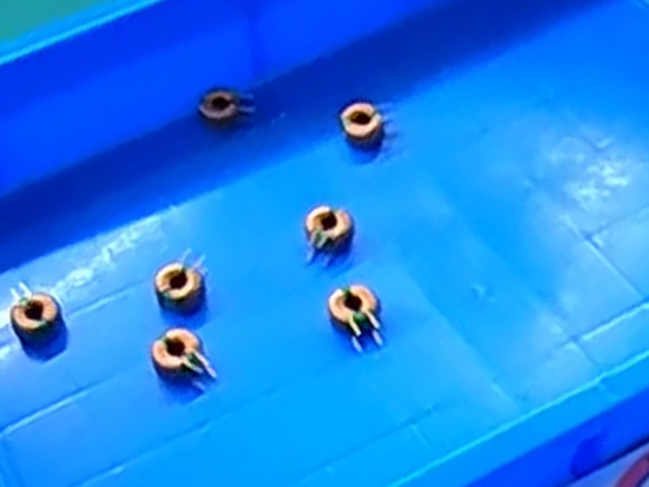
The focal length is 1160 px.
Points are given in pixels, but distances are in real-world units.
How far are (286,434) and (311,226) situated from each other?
0.101 m

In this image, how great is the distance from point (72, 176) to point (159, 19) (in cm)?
9.1

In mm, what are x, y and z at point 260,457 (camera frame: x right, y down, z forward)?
(-26, 87, 476)

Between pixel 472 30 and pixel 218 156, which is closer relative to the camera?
pixel 218 156

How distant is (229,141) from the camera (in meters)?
0.585

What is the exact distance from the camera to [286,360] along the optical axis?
0.506 meters

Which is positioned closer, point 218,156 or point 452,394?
point 452,394

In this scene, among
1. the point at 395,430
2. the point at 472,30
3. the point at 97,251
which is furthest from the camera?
the point at 472,30

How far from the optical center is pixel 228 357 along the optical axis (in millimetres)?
507

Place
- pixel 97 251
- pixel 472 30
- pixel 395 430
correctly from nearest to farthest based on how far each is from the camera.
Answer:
pixel 395 430, pixel 97 251, pixel 472 30

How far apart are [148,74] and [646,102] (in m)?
0.246

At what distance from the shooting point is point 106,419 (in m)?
0.488

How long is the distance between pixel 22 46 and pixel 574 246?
269 mm

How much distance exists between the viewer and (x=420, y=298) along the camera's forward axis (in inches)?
20.81

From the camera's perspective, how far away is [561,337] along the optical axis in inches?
20.33

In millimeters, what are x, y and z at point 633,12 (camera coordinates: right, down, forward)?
(159, -120, 621)

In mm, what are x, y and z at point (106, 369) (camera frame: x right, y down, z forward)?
(-95, 55, 502)

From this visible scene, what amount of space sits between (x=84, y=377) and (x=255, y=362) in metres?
0.075

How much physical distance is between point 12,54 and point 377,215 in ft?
0.612

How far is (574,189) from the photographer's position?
0.571m

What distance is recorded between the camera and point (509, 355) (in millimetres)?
512

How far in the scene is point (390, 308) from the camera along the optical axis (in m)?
0.522

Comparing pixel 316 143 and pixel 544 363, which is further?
pixel 316 143
